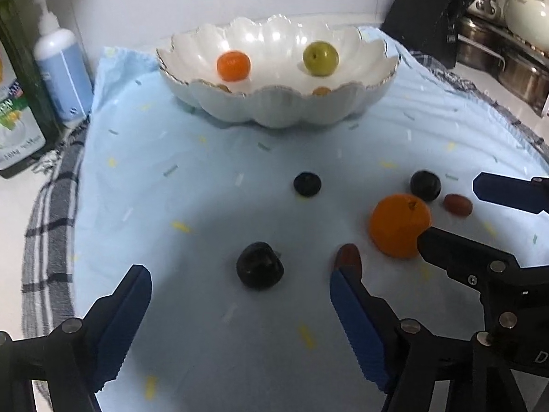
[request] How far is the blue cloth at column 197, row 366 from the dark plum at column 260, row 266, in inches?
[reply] ~2.7 inches
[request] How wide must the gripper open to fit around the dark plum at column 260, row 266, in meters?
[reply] ~0.027 meters
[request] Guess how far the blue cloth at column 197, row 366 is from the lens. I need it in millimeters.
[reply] ~137 millimeters
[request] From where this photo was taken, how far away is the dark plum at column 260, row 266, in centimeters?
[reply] ~16.2 centimeters
